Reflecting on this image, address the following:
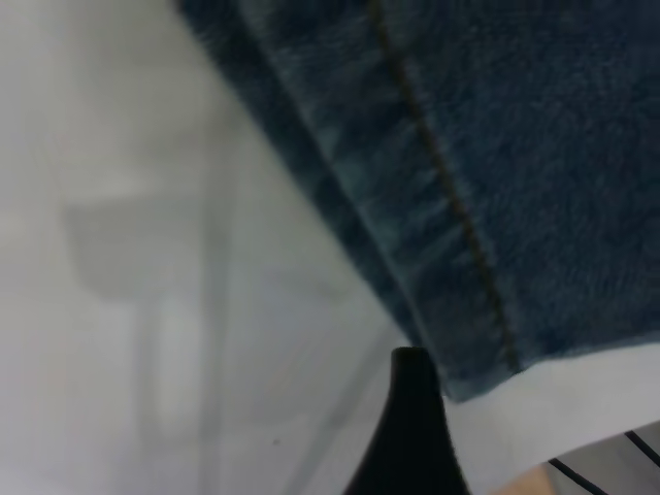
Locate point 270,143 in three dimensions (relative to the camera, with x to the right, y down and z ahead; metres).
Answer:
(-0.012, -0.021, 0.117)

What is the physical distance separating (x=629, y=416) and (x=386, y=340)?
0.243 feet

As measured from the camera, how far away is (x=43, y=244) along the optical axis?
0.124 m

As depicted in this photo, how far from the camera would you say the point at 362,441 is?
0.583 feet

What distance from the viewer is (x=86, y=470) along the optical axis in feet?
0.556

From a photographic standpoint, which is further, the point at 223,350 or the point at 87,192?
the point at 223,350

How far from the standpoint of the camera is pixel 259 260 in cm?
13.4

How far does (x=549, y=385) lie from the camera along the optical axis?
0.539 feet

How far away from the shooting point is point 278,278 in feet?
0.454

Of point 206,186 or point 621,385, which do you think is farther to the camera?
point 621,385

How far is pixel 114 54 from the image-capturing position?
10.4cm

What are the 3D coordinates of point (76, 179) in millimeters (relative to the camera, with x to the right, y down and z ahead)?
(-48, -14, 117)

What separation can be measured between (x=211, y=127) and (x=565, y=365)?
106mm

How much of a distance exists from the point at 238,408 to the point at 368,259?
57 mm

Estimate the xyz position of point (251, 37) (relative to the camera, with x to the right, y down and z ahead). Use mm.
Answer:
(-14, -36, 105)

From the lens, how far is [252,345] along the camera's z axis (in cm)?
15.0

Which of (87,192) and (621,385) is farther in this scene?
(621,385)

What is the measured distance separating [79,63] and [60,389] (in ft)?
0.264

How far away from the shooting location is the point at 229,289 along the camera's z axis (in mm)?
138

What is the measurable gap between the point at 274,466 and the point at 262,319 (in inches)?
2.27
